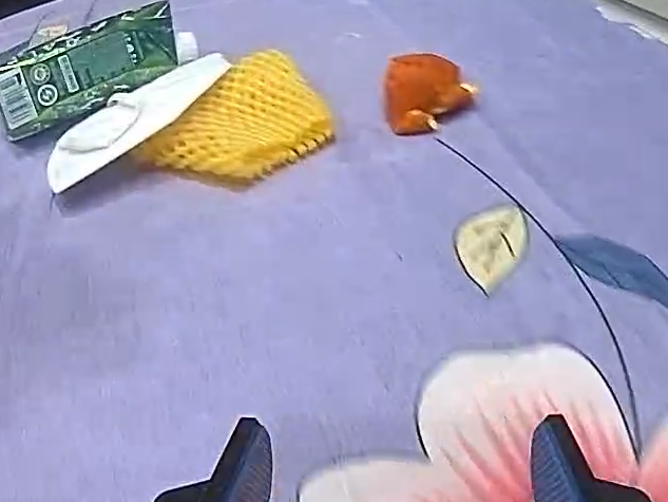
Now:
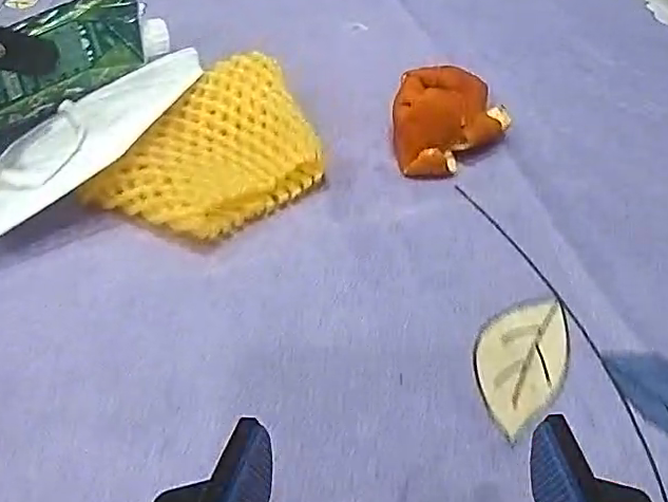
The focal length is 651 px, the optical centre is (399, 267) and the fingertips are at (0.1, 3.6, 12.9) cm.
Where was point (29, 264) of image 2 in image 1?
[95, 208]
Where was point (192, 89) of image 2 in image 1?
[223, 77]
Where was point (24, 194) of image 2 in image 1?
[90, 156]
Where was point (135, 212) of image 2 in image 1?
[184, 165]
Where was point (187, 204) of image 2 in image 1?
[228, 152]
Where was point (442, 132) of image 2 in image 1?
[424, 98]
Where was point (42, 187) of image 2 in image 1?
[106, 149]
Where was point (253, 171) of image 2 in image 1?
[278, 131]
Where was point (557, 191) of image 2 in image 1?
[517, 138]
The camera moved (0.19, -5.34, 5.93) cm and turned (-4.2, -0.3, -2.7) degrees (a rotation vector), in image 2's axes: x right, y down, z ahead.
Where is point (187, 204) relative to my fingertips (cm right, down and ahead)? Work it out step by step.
Match in image 1: (228, 152)
Lens distortion: small
Without the rotation = (228, 152) rotated by (4.2, 0.3, 2.7) degrees = (236, 94)
Parallax in y = 94 − 204 = -110 px
Pixels from centre = 94 − 267 = -173 px
Depth = (focal length × move down − pixels from centre × move ahead) ÷ parallax = (651 × (-5.34) − (-173) × 5.93) ÷ (-110) = (-3476.34 − (-1025.89)) ÷ (-110) = -2450.45 ÷ (-110) = 22.3 cm
Right of the camera ≈ -7.6 cm
Down from the camera ≈ -2.3 cm
From the fingertips = (right, down, depth) − fingertips = (-7.6, -2.3, 22.3) − (0.1, 3.6, 12.9) = (-7.7, -5.9, 9.4) cm
Would the fingertips close on that exact spot? no
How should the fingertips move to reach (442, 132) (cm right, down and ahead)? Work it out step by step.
Match in image 1: (424, 98)
Lens distortion: small
Without the rotation = (424, 98) rotated by (4.2, 0.3, 2.7) degrees = (437, 47)
Parallax in y = 47 − 132 = -85 px
Pixels from centre = 47 − 267 = -220 px
Depth = (focal length × move down − pixels from centre × move ahead) ÷ parallax = (651 × (-5.34) − (-220) × 5.93) ÷ (-85) = (-3476.34 − (-1304.6)) ÷ (-85) = -2171.74 ÷ (-85) = 25.5 cm
Right of the camera = (x − centre x) × depth ÷ focal length = (442 − 399) × 25.5 ÷ 651 = 1.7 cm
Down from the camera = (y − centre y) × depth ÷ focal length = (132 − 267) × 25.5 ÷ 651 = -5.3 cm
From the fingertips = (right, down, depth) − fingertips = (1.7, -5.3, 25.5) − (0.1, 3.6, 12.9) = (1.6, -8.9, 12.6) cm
Would the fingertips close on that exact spot? no
